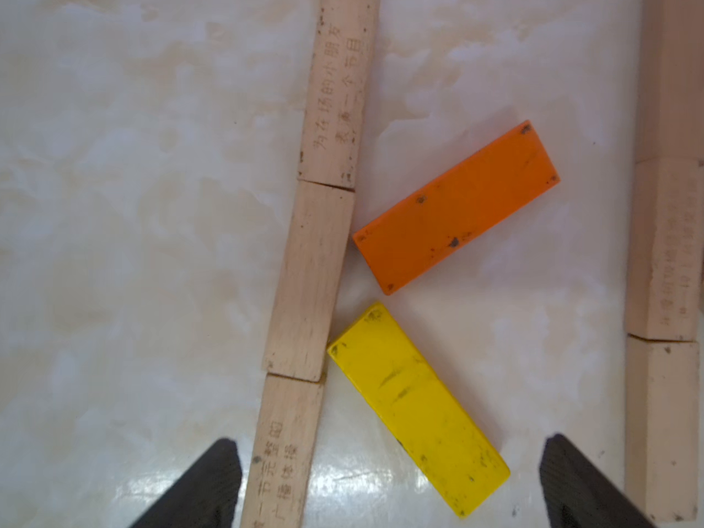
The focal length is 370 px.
What's the planar correction from the current tool axis to the orange block seen at column 507, row 172?
A. 5.2 cm to the left; 4.4 cm up B. 5.2 cm to the left; 4.4 cm down C. 5.2 cm to the right; 4.4 cm down D. 5.2 cm to the right; 4.4 cm up
-> D
how much distance between gripper fingers and the yellow block seen at column 375, row 353
A. 6.2 cm B. 2.9 cm C. 1.4 cm
-> A
Determine if the end effector, advanced 19 cm along its pointing direction, would still be short of the orange block seen at column 507, row 172.
A. No B. Yes
-> A
